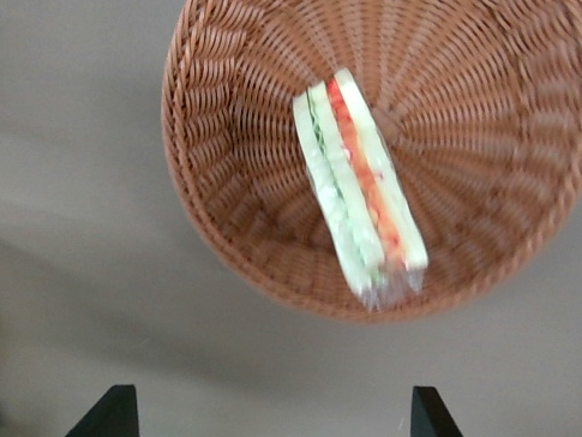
Q1. how far ahead of the gripper tips is the basket at (502, 107) along its axis
A1. Approximately 201 millimeters.

Q2. Left/right offset of the basket at (502, 107) with respect to the end effector?
A2. 153 millimeters right.

Q3. Tell me whether the hand should shift up or down, as the wrist camera sees it, to point at the basket at (502, 107).
A3. Up.

